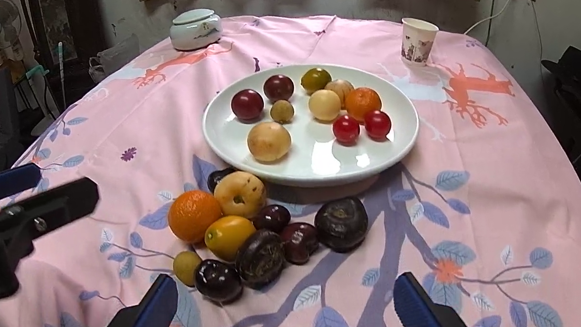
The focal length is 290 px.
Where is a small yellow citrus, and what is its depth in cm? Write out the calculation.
Position in the image: (229, 237)
Edges: (213, 254), (241, 216)
Size in the image = √((241 − 213)² + (254 − 216)²) = 47 px
True size ≈ 3.6 cm
Depth = focal length × true size / size in the image = 290 × 3.6 / 47 = 22.2 cm
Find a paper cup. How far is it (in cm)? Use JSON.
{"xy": [418, 39], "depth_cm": 44.1}
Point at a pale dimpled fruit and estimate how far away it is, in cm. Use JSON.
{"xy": [239, 194], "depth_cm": 25.1}
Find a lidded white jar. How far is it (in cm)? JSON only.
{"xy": [195, 28], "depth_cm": 59.3}
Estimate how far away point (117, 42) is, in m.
1.386
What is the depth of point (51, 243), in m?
0.255
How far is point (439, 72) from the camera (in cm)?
45.0
